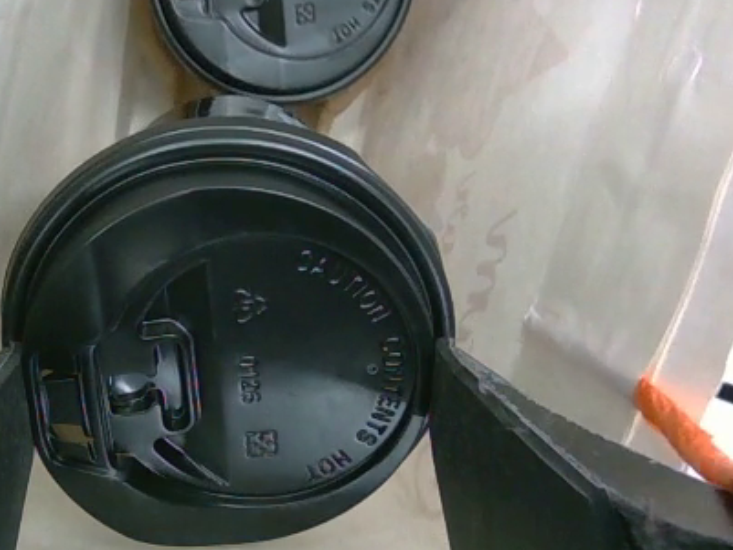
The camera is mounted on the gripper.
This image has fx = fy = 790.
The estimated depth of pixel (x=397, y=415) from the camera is 15.3 cm.
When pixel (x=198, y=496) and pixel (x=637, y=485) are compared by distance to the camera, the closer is pixel (x=637, y=485).
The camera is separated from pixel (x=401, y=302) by 14.5 cm.
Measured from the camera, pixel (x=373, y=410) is 15.1 cm away.
